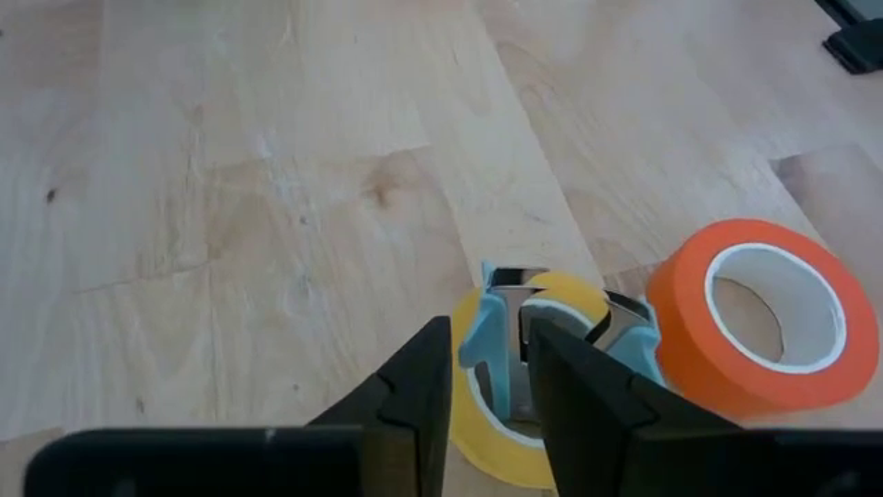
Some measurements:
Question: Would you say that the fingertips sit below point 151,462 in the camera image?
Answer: no

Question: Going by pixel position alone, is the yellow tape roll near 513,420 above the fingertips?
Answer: no

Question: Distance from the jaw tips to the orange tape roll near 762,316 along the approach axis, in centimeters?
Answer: 4.6 centimeters

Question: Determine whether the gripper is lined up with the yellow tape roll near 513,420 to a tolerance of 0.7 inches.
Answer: no

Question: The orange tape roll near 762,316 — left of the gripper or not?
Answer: no

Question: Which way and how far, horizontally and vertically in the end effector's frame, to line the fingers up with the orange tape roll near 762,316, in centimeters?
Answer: 10.4 centimeters to the right, then 2.1 centimeters down

